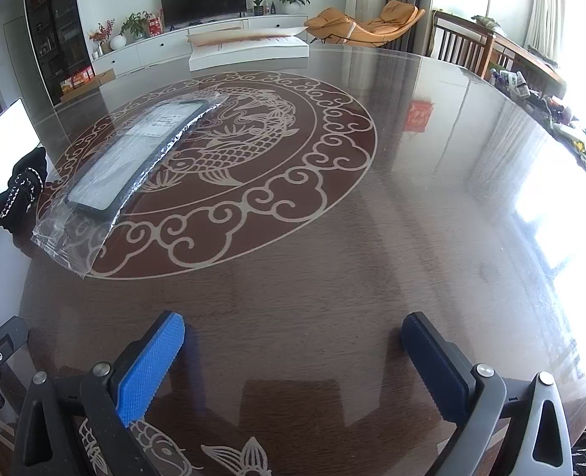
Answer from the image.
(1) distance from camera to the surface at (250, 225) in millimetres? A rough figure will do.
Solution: Roughly 151 mm.
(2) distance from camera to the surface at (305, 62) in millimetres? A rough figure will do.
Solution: Roughly 354 mm.
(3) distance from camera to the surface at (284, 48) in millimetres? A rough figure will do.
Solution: Roughly 358 mm.
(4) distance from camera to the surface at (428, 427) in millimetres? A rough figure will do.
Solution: Roughly 83 mm.
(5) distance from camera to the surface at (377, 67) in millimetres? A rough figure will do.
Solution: Roughly 358 mm.
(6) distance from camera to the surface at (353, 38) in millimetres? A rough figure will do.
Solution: Roughly 1458 mm.
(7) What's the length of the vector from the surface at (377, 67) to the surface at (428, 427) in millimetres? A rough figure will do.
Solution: ~475 mm
